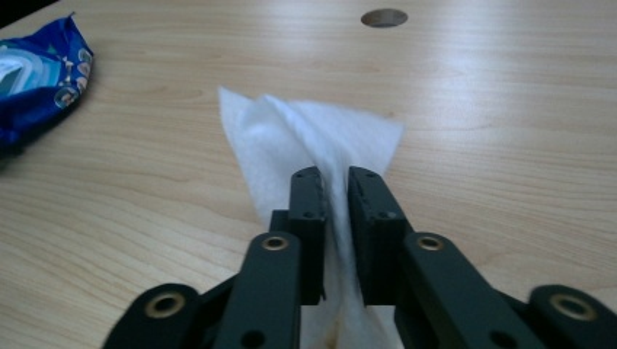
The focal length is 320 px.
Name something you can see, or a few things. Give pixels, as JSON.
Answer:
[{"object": "white wipe", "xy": [291, 134]}]

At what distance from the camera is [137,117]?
0.886 ft

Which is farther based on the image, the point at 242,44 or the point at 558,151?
the point at 242,44

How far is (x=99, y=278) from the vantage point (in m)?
0.171

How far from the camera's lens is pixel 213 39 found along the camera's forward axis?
352 millimetres

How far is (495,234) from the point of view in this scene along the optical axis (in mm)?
160

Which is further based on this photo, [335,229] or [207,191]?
[207,191]

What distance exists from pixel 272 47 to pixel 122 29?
22.5 centimetres

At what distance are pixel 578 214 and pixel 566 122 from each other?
75 millimetres

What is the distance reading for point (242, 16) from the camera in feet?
1.273

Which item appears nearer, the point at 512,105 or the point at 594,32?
the point at 512,105

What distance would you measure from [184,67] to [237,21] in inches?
4.25

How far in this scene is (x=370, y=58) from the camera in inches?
11.28

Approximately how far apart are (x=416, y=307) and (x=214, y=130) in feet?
0.692

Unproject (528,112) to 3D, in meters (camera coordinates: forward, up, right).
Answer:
(0.215, 0.042, 0.152)

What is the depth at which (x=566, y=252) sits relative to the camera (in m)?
0.149

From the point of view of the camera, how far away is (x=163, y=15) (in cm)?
42.2

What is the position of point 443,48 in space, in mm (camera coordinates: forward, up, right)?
(283, 113, 122)
